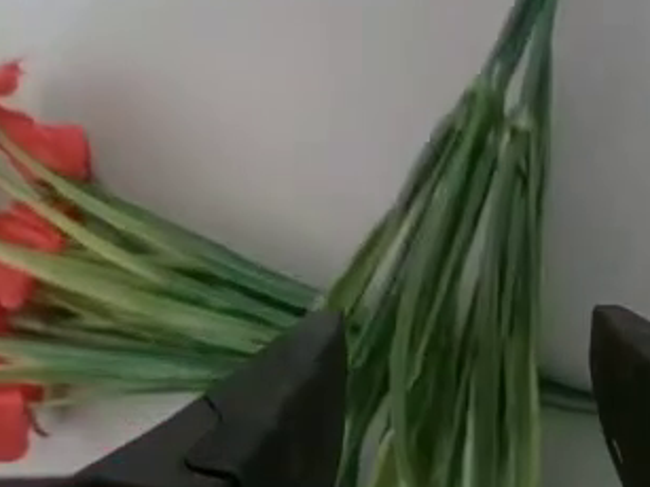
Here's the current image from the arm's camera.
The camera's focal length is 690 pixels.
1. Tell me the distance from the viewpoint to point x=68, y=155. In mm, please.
204 mm
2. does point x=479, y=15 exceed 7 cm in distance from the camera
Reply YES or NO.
YES
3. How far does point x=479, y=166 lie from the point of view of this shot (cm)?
14.4 cm
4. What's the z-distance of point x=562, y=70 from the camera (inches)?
5.6 in
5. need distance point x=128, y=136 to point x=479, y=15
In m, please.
0.110 m
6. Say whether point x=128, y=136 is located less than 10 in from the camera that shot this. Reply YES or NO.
YES
